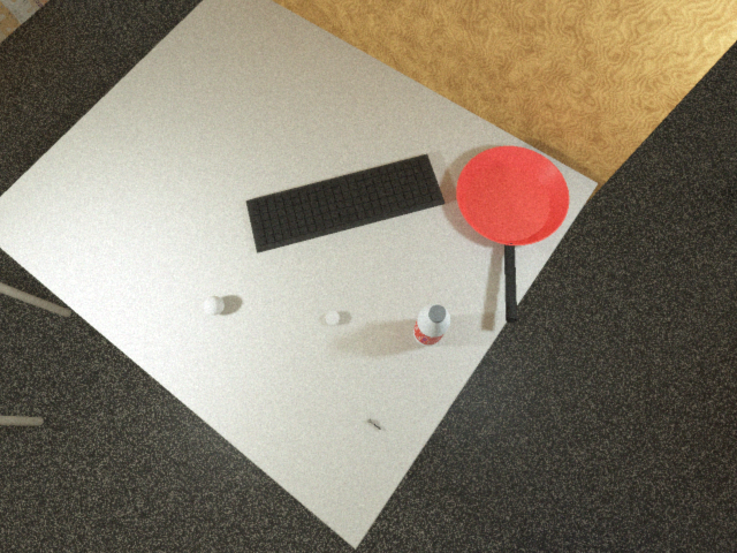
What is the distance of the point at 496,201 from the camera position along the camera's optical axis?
3.566ft

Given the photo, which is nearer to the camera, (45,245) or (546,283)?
(45,245)

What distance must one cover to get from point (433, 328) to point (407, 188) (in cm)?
36.7

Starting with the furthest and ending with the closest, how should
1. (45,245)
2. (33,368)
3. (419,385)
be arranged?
(33,368), (45,245), (419,385)

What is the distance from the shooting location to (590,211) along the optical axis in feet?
5.929

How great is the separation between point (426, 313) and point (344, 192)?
14.74 inches

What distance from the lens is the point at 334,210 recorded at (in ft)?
3.518

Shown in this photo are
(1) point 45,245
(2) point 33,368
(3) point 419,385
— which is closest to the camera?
(3) point 419,385

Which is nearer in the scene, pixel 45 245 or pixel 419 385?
pixel 419 385

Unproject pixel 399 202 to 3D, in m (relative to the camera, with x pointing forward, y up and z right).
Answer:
(1.079, 0.167, 0.068)

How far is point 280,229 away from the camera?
105.9 centimetres

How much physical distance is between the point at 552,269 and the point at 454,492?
836 millimetres

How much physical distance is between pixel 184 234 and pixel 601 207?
4.877 ft

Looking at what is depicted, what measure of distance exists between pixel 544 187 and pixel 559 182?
0.125 ft

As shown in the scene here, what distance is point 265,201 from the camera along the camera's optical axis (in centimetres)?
108.3

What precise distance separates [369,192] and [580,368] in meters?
1.024

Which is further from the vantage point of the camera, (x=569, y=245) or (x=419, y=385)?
(x=569, y=245)

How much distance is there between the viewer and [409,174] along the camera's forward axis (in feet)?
3.598

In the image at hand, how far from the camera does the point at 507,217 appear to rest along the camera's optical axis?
3.525 ft

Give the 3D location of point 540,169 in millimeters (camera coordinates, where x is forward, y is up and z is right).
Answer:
(1089, 239, 385)

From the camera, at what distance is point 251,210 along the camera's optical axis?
42.33 inches

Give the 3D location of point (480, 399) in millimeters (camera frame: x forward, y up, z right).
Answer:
(1604, -407, 371)

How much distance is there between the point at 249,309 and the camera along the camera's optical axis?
3.351 feet
